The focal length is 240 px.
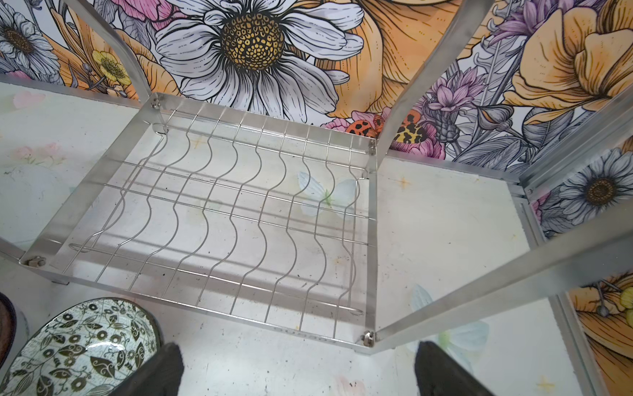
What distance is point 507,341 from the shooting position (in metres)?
0.323

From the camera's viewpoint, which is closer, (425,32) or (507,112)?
(425,32)

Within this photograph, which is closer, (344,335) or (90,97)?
(344,335)

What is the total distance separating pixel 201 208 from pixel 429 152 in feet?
1.472

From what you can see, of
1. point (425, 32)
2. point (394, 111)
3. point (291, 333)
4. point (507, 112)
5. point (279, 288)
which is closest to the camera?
point (291, 333)

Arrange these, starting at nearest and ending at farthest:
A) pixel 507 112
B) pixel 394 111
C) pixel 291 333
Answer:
pixel 291 333, pixel 394 111, pixel 507 112

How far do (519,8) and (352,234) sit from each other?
338 mm

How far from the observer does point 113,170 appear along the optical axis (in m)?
0.318

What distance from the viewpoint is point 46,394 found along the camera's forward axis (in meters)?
0.188

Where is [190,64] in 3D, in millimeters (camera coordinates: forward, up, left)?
(430, 219, 224)

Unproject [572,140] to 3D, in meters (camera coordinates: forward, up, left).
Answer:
(0.458, 0.089, -0.432)

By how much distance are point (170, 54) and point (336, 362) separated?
51.8cm

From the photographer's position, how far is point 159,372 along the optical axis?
0.068 m

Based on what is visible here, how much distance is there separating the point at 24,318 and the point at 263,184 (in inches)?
11.91

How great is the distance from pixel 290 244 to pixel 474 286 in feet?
0.818

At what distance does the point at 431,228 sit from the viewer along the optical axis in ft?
1.326

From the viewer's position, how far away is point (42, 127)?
1.311 feet

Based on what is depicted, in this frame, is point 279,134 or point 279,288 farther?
point 279,134

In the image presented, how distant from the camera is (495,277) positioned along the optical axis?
4.59 inches

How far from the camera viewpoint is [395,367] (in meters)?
0.284

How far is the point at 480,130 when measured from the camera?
47.6 centimetres

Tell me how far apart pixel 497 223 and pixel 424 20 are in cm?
31.8

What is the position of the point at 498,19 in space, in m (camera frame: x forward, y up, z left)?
(0.352, 0.214, -0.232)
